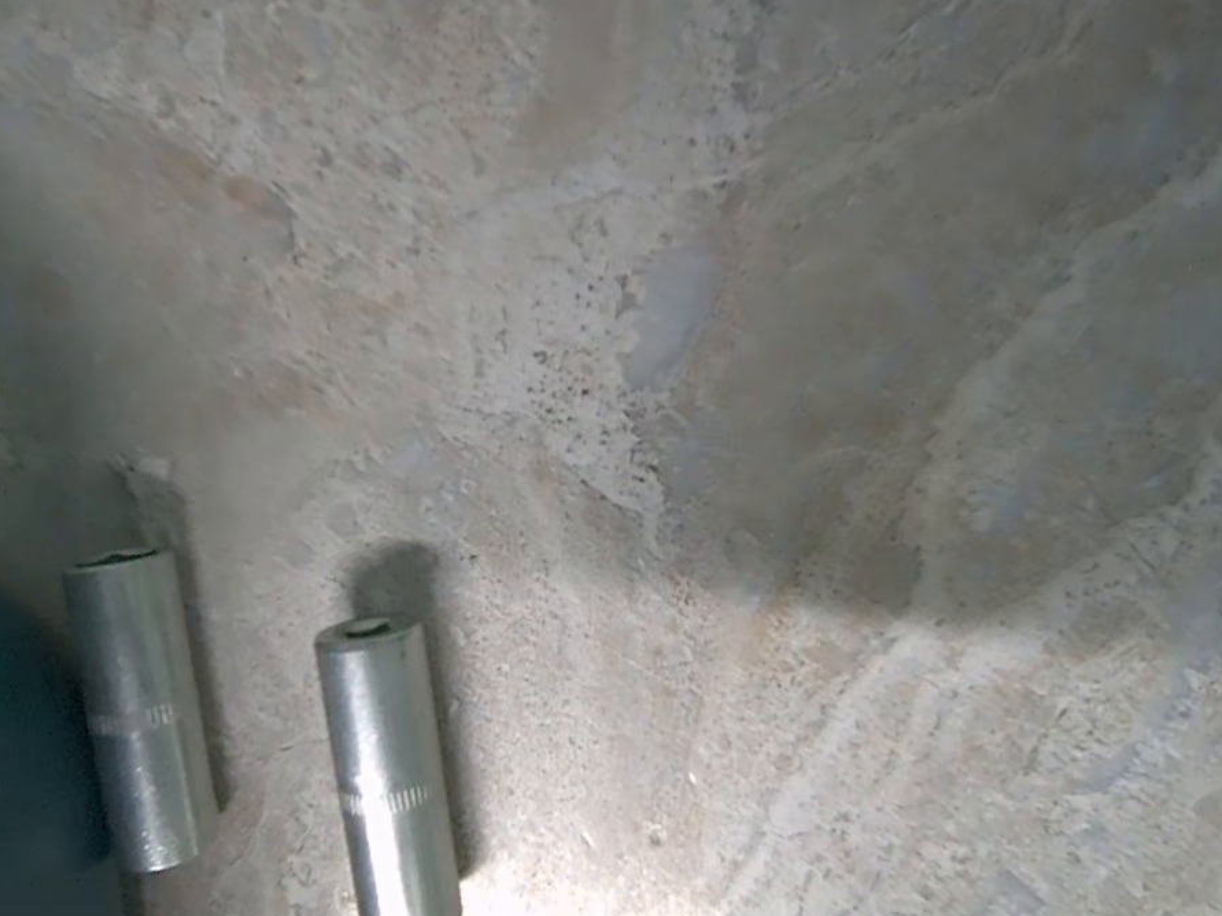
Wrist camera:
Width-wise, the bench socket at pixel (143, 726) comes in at 0.016 m.
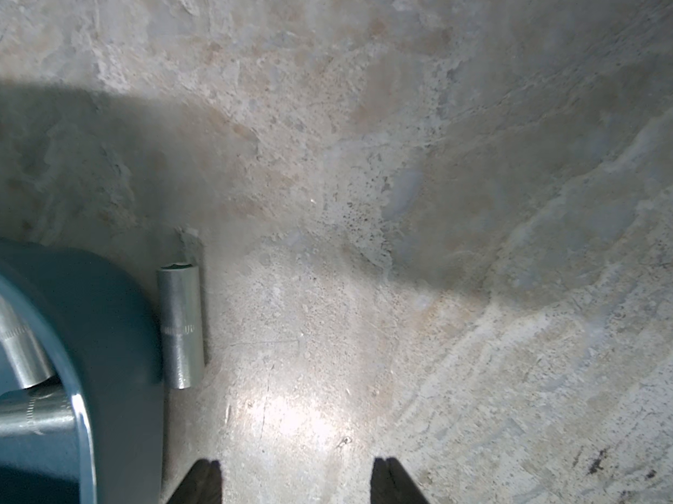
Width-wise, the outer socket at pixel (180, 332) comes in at 0.016 m.
